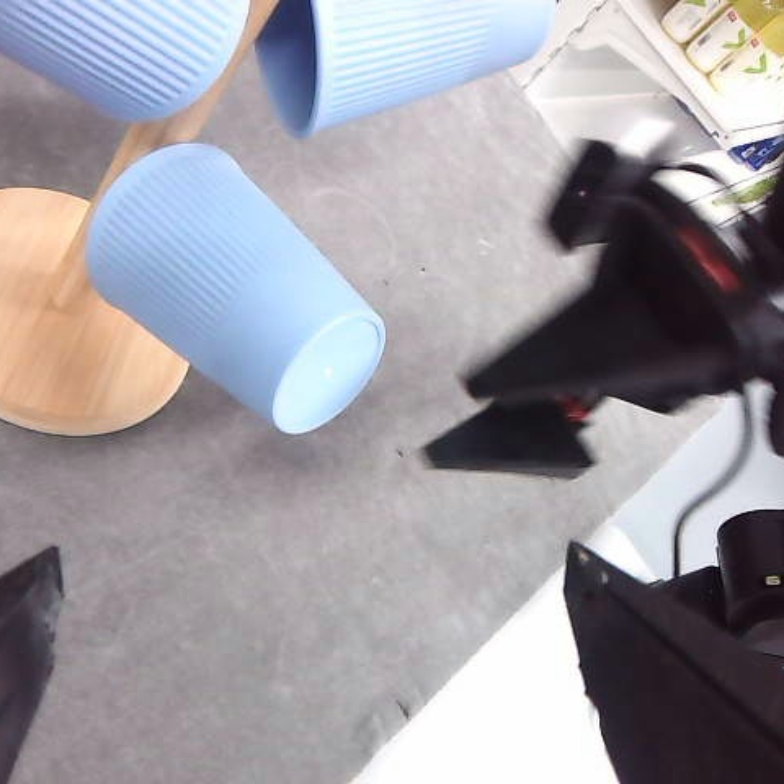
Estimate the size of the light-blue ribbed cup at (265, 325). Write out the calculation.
True span ≈ 12.8 cm
Endpoints: (119, 179), (346, 405)
Span in pixels = √((346 - 119)² + (405 - 179)²) = 320 px
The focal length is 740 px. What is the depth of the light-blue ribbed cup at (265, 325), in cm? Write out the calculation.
Depth = focal length × true span / span in pixels = 740 × 12.8 / 320 = 29.6 cm
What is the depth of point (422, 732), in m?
0.409
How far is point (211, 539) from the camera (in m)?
0.394
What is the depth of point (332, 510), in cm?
44.8
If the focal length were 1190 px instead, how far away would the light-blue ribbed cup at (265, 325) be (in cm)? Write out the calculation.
Depth = focal length × true span / span in pixels = 1190 × 12.8 / 320 = 47.6 cm
